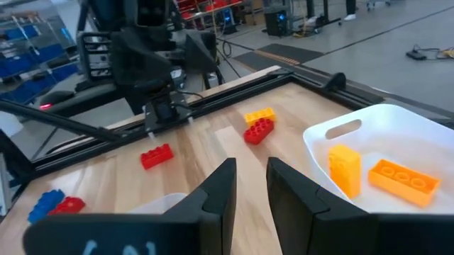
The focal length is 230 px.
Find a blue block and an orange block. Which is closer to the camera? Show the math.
Blue block: at (52, 197), depth ~ 43.0 cm
Orange block: at (410, 184), depth ~ 26.5 cm
Compare the depths: 26.5 < 43.0
Answer: orange block
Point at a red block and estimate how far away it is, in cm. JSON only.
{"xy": [259, 130], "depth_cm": 45.2}
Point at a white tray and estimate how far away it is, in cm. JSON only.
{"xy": [396, 137], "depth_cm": 31.4}
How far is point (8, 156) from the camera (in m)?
0.510
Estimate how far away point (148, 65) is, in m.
0.261
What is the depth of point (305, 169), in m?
0.361
